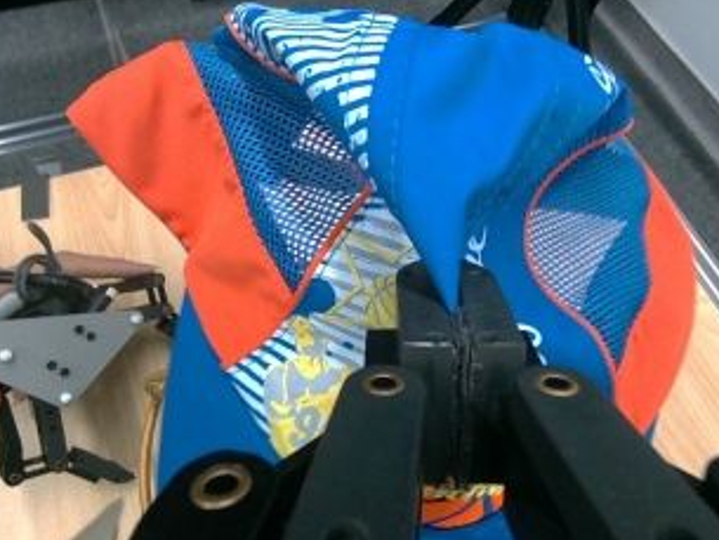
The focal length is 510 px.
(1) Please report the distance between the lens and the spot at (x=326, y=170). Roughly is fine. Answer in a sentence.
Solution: I'd estimate 14 centimetres.
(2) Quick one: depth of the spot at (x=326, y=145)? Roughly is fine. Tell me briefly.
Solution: Approximately 14 centimetres.
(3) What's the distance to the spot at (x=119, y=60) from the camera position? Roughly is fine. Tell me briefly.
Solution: Looks like 135 centimetres.
